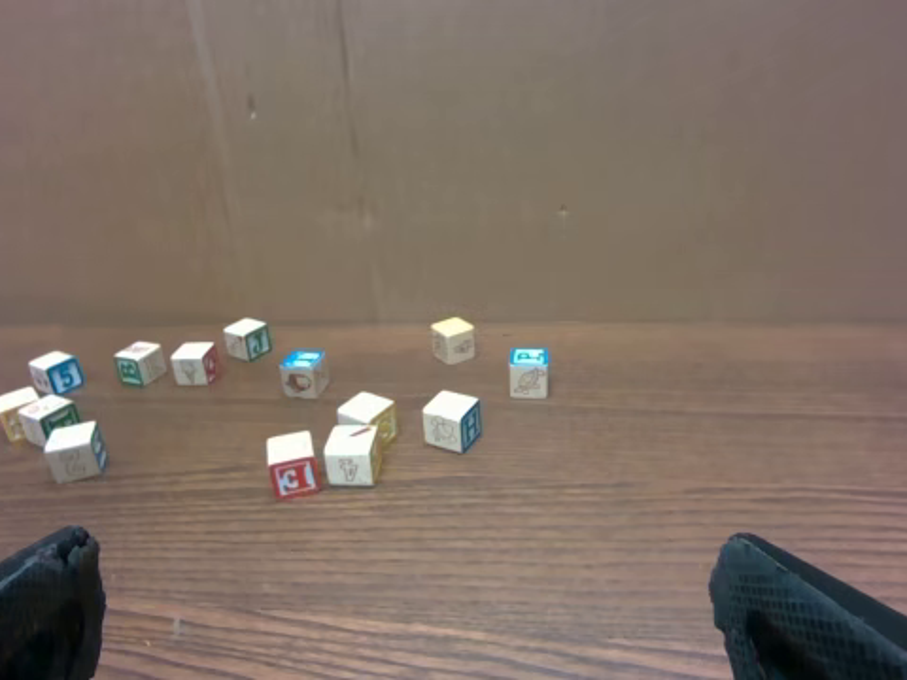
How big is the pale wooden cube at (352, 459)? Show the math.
True size ~ 3.9 cm
Endpoints: (352, 425), (352, 484)
Size in the image = 484 - 425 = 59 px
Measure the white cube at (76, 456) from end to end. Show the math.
True size ~ 3.8 cm
Endpoints: (68, 427), (82, 478)
Size in the image = sqrt((82 - 68)**2 + (478 - 427)**2) = 53 px
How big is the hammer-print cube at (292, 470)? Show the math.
True size ~ 4.1 cm
Endpoints: (285, 434), (298, 495)
Size in the image = sqrt((298 - 285)**2 + (495 - 434)**2) = 62 px
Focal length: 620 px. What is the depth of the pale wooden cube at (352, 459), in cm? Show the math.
Depth = focal length * true size / size in the image = 620 * 3.9 / 59 = 41.0 cm
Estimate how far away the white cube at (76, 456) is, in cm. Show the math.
Depth = focal length * true size / size in the image = 620 * 3.8 / 53 = 44.5 cm
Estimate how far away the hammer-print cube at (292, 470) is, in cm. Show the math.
Depth = focal length * true size / size in the image = 620 * 4.1 / 62 = 41.0 cm
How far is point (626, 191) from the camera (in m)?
0.547
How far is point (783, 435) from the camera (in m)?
0.423
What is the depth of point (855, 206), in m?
0.519
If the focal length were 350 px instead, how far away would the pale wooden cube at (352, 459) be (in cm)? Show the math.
Depth = focal length * true size / size in the image = 350 * 3.9 / 59 = 23.1 cm
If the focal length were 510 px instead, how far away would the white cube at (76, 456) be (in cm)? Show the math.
Depth = focal length * true size / size in the image = 510 * 3.8 / 53 = 36.6 cm
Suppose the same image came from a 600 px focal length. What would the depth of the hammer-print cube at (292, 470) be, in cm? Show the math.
Depth = focal length * true size / size in the image = 600 * 4.1 / 62 = 39.7 cm
